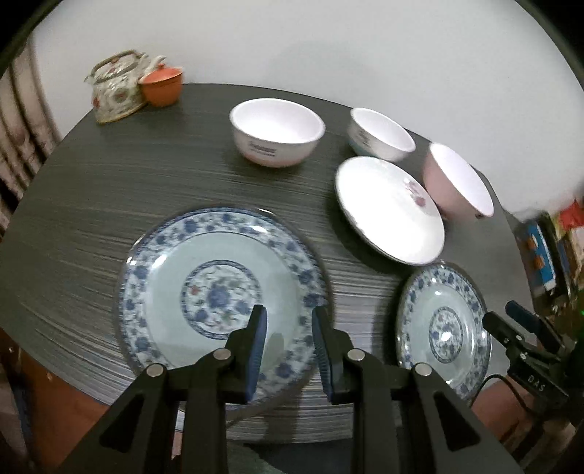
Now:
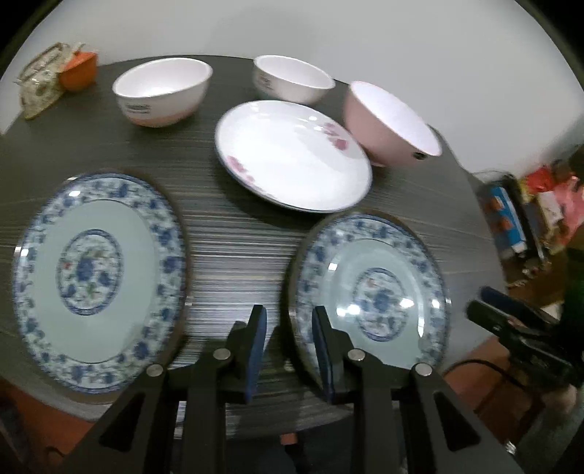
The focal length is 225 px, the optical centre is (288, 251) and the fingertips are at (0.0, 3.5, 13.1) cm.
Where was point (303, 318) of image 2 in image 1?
[402, 344]
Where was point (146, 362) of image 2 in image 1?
[289, 379]
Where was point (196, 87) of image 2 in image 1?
[316, 140]
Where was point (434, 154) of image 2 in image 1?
[489, 215]
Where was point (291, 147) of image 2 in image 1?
[386, 203]
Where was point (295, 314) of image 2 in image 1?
[400, 341]
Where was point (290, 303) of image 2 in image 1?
[397, 333]
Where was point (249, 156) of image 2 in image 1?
[357, 209]
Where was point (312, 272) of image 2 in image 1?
[408, 310]
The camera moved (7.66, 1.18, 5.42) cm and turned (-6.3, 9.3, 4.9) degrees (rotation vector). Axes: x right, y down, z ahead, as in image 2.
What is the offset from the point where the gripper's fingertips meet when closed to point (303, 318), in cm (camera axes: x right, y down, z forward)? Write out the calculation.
Same point in image 1: (402, 344)
Lens distortion: too large to triangulate
Depth by eye ≈ 15.8 cm
Right of the camera ≈ 1.1 cm
Down from the camera ≈ 4.9 cm
Offset = (right, down, depth) − fingertips = (1.1, 4.9, 15.8) − (0.0, 3.5, 13.1) = (1.1, 1.4, 2.7) cm
If I closed now, would that point be between the fingertips? no
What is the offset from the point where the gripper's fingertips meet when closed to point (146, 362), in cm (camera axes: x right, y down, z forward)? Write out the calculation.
Same point in image 1: (289, 379)
Lens distortion: too large to triangulate
Depth by eye ≈ 11.4 cm
Right of the camera ≈ -9.5 cm
Down from the camera ≈ 7.4 cm
Offset = (right, down, depth) − fingertips = (-9.5, 7.4, 11.4) − (0.0, 3.5, 13.1) = (-9.5, 3.9, -1.7) cm
If I closed now, would that point be between the fingertips? no
